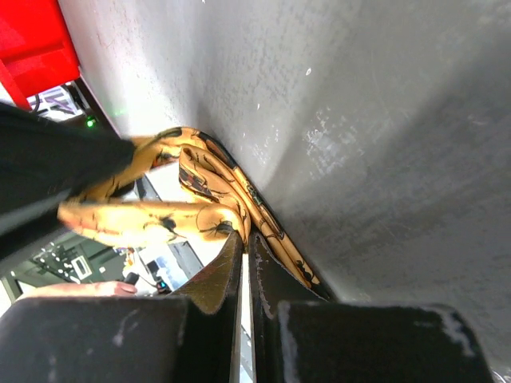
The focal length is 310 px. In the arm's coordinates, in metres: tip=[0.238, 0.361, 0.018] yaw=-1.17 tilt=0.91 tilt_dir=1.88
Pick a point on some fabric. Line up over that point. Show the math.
Fabric: pixel (226, 205)
Going straight down, the gripper lands at: (257, 230)
Offset right in the image ≈ -0.005 m
Offset up in the image ≈ 0.022 m
Image right, in the arm's axes = (cos(yaw), sin(yaw)) = (cos(-1.17), sin(-1.17)) = (0.390, -0.921)
Image up, in the arm's axes = (-sin(yaw), cos(yaw)) = (0.921, 0.390)
Move = offset right × image right + offset up × image up = -0.005 × (0.390, -0.921) + 0.022 × (0.921, 0.390) = (0.018, 0.013) m
Target = tip + move = (0.238, 0.361) + (0.018, 0.013) = (0.256, 0.374) m
Length of the move = √(0.018² + 0.013²) = 0.022 m
Already lined up (within 0.02 m)? 0.022 ≥ 0.02, so no
